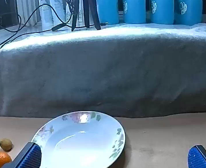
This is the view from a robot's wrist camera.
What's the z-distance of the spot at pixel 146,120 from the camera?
About 38.5 centimetres
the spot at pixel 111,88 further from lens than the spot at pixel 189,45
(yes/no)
Yes
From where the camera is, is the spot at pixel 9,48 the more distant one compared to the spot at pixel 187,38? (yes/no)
Yes
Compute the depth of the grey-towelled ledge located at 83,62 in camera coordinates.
About 35.9 centimetres
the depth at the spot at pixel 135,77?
About 36.0 centimetres
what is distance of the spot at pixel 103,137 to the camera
About 33.4 centimetres
